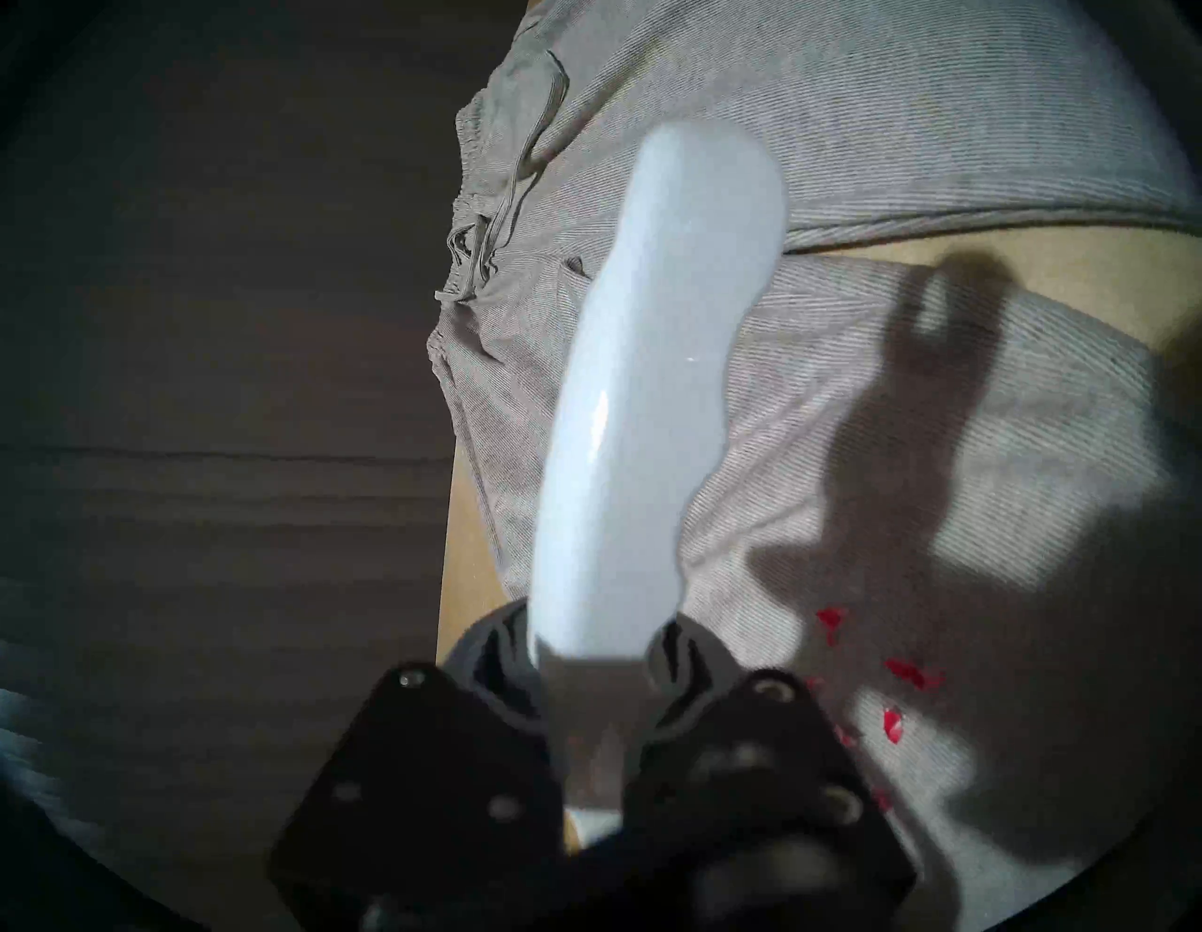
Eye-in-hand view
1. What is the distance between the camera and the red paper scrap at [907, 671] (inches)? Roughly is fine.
approx. 4 inches
